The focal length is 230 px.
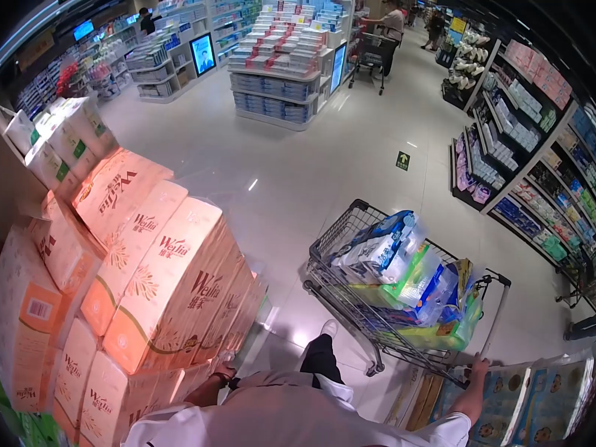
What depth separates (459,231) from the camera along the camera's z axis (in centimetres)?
180.0

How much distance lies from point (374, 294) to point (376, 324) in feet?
0.906

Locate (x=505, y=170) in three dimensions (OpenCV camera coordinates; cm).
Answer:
(189.4, -51.8, 141.0)

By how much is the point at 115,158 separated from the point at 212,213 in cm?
42.3

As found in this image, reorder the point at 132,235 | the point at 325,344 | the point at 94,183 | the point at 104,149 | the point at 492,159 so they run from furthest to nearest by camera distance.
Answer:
the point at 492,159 > the point at 325,344 > the point at 104,149 > the point at 94,183 > the point at 132,235

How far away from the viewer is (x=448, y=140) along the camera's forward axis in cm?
237.1

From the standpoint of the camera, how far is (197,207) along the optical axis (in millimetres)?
381

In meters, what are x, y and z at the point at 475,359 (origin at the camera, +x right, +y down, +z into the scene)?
(0.624, 0.462, 0.508)

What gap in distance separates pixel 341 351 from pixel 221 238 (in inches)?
52.59

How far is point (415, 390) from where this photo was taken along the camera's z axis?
1043mm

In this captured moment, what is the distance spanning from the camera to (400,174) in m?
2.097

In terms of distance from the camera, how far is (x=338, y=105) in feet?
8.297

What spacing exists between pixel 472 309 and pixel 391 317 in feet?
0.997

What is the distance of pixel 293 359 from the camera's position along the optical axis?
1327mm

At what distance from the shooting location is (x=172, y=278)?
318mm

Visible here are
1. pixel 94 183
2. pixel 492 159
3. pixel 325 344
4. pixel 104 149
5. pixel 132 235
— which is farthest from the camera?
pixel 492 159

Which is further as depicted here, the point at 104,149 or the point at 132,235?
the point at 104,149

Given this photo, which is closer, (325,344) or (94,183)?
(94,183)

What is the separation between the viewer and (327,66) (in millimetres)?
2030

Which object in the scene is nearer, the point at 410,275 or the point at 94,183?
the point at 94,183

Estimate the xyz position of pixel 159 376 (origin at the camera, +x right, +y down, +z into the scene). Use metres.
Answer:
(-0.284, 0.308, 0.326)

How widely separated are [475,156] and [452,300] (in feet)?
6.253

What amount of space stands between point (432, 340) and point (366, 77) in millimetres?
3684
